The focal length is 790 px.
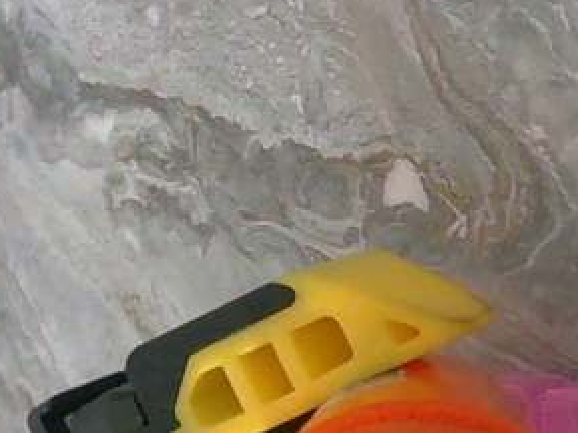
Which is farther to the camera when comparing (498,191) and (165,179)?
(165,179)

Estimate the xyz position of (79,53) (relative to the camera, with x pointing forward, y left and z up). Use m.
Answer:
(0.458, 0.114, 0.090)

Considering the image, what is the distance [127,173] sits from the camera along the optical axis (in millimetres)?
428

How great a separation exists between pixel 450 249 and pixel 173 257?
0.589ft

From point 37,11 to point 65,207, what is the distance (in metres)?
0.12

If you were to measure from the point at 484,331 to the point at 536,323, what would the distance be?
0.02 metres

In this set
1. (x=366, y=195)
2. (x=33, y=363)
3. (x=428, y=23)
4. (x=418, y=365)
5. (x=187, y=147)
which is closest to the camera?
(x=418, y=365)

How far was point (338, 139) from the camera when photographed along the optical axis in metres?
0.30

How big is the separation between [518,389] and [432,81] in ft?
0.34

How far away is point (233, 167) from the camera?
353mm

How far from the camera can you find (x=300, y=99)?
314mm

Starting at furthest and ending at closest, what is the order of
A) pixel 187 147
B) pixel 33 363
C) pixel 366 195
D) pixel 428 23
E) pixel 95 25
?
pixel 33 363 → pixel 95 25 → pixel 187 147 → pixel 366 195 → pixel 428 23

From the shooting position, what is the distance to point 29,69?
0.51 m

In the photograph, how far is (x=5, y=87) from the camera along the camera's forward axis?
1.788 feet

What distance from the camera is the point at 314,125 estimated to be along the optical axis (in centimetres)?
30.9

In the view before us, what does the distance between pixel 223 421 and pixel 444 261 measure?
0.420ft

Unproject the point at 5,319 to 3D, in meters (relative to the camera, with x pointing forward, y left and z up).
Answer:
(0.595, 0.204, -0.076)

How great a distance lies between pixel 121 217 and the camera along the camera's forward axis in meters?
0.44

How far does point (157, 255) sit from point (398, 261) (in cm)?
26.2

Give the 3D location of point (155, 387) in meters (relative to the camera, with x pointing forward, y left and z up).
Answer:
(0.159, 0.026, -0.034)

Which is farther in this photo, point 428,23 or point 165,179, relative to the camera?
point 165,179

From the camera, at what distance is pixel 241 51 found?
1.116ft

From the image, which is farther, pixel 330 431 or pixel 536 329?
pixel 536 329
